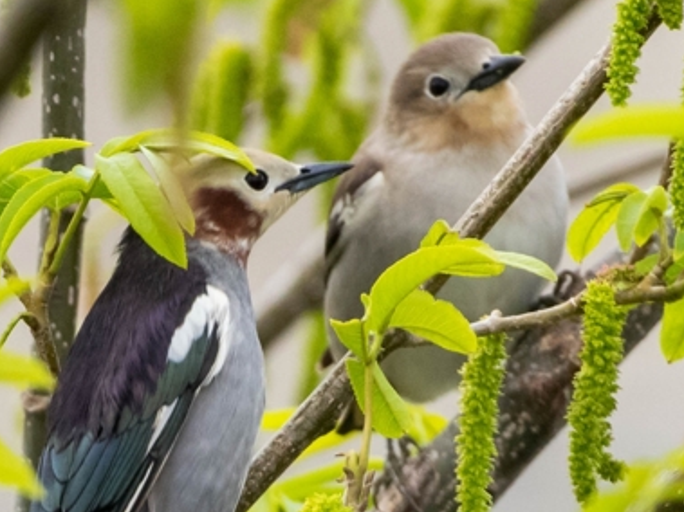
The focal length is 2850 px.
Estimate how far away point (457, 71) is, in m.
0.775
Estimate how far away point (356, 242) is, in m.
0.757
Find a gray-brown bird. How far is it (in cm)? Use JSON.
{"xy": [439, 186], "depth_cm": 76.7}
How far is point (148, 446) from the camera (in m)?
0.620
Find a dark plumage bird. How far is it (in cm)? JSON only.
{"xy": [141, 469], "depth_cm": 61.7}
